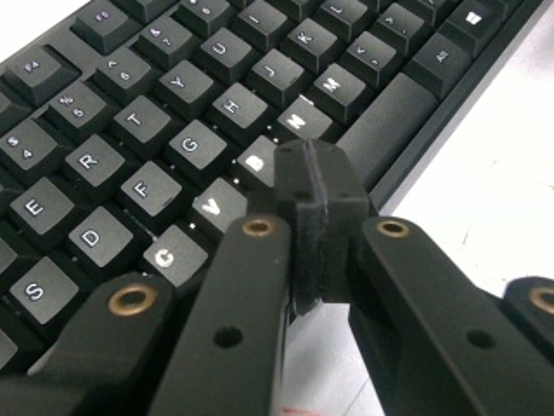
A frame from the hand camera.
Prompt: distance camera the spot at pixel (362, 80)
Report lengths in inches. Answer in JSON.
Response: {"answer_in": 5.1}

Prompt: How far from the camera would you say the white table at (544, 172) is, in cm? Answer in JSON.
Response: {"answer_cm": 13.7}

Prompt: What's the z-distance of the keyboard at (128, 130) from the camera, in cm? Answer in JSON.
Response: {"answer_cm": 11.4}

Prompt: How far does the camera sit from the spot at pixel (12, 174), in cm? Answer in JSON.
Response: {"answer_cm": 11.2}

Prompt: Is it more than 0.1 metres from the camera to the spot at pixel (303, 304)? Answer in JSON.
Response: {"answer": false}

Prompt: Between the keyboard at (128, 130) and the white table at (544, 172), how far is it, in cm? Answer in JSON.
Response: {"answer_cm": 14.6}

